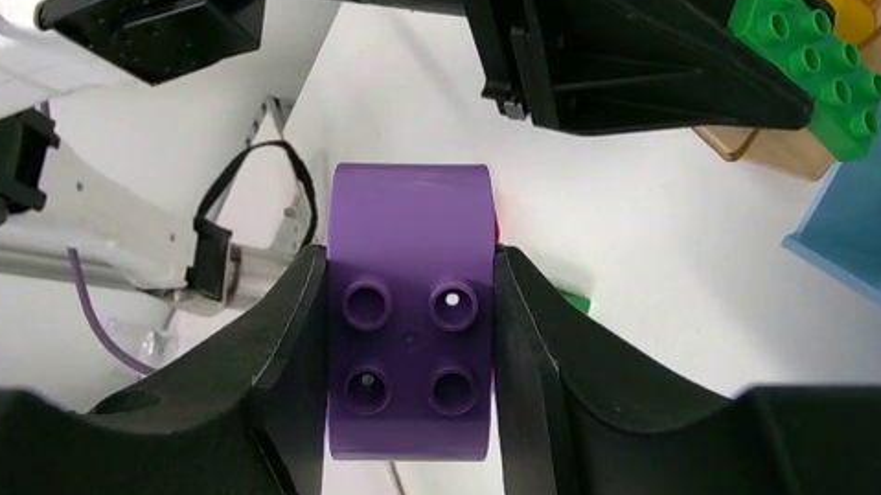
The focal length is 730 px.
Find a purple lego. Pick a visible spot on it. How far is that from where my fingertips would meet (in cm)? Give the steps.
Where the fingertips would meet: at (413, 261), depth ~ 14.9 cm
Purple lego: at (411, 229), depth ~ 13.7 cm
Ahead = object depth - fingertip depth = 13.7 - 14.9 = -1.2 cm
Right of the fingertips ~ 0.0 cm
Down from the fingertips ~ -0.8 cm
Distance = sqrt(ahead**2 + right**2 + down**2) = sqrt((-1.2)**2 + 0.0**2 + (-0.8)**2) = 1.4 cm
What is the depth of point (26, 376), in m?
1.172
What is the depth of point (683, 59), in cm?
21.8
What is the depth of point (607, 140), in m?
0.450
